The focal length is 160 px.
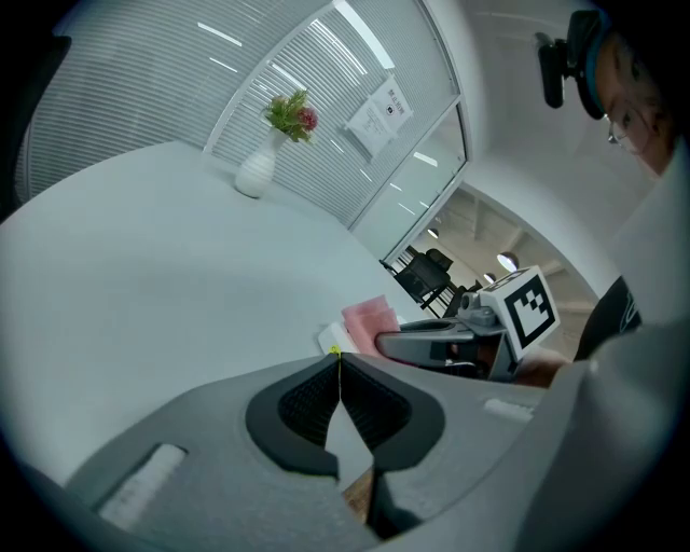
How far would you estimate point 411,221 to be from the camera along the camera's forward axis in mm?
1968

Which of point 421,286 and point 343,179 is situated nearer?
point 343,179

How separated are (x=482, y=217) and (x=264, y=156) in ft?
15.710

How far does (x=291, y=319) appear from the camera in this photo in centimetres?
18.8

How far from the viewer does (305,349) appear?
16.6 cm

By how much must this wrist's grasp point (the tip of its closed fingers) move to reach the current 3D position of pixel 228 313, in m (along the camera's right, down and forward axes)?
(-0.122, -0.014, 0.028)

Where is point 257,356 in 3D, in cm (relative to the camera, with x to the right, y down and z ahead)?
(-7.8, 7.5, 12.6)

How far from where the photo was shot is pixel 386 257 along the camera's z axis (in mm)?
2192

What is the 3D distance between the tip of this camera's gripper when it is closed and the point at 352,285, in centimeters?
27.6

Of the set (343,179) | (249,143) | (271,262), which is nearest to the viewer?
(271,262)

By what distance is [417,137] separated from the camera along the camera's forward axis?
1067 millimetres

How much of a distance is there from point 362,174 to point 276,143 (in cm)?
89.8

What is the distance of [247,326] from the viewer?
0.143 metres

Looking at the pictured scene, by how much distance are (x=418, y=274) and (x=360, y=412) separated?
2074 millimetres

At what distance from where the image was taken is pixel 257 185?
39.9 centimetres

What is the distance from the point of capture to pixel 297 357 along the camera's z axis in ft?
0.500

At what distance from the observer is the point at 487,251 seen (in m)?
3.537

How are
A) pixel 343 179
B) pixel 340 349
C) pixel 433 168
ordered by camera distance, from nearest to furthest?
1. pixel 340 349
2. pixel 343 179
3. pixel 433 168

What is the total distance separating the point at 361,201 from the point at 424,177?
3.068 ft

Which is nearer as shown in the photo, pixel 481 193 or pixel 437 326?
pixel 437 326

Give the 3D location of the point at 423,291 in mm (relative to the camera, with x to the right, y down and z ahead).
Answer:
(957, 222, 1856)

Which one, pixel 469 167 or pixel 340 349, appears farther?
pixel 469 167

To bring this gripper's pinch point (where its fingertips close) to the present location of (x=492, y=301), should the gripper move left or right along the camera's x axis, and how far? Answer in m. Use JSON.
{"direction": "right", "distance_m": 0.146}

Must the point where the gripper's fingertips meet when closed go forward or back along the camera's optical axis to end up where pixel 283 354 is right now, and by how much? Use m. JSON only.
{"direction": "forward", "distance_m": 0.035}

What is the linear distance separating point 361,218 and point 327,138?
0.727 m

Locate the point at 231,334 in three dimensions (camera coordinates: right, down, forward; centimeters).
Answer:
(-10.2, 5.6, 12.4)

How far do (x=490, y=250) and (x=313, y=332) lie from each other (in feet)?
17.087
